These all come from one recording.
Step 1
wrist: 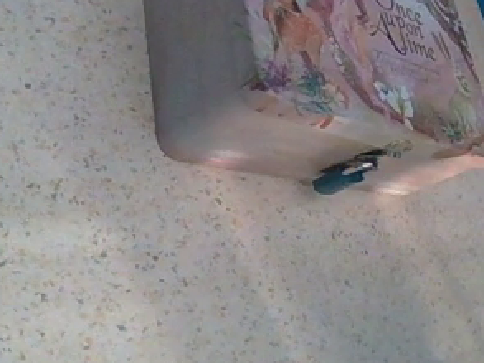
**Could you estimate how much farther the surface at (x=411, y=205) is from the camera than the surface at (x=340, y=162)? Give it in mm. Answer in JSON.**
{"answer_mm": 114}

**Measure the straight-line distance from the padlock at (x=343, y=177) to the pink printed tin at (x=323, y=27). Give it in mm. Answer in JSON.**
{"answer_mm": 99}

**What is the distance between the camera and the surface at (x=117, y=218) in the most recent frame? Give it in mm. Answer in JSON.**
{"answer_mm": 328}

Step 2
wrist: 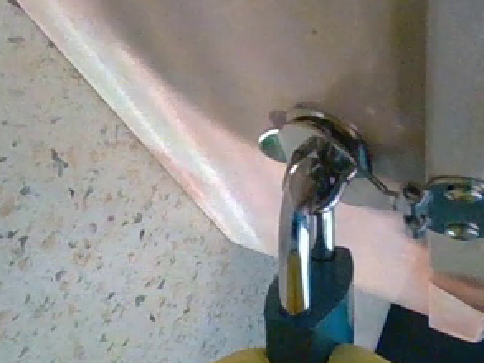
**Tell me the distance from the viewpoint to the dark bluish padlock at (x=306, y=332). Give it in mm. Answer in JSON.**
{"answer_mm": 84}

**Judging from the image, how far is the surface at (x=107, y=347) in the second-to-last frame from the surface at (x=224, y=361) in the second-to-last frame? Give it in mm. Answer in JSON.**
{"answer_mm": 67}

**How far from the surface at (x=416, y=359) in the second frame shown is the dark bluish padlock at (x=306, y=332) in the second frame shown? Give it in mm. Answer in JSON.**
{"answer_mm": 628}

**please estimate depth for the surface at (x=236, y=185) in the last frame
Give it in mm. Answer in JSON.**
{"answer_mm": 152}

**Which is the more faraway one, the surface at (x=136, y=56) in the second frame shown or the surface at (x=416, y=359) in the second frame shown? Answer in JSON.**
{"answer": "surface at (x=416, y=359) in the second frame shown"}

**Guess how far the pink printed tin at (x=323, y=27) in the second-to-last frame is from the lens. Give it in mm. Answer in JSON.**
{"answer_mm": 353}

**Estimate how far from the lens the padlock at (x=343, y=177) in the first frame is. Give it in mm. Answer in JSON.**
{"answer_mm": 403}

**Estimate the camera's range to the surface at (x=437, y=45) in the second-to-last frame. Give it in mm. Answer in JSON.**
{"answer_mm": 446}

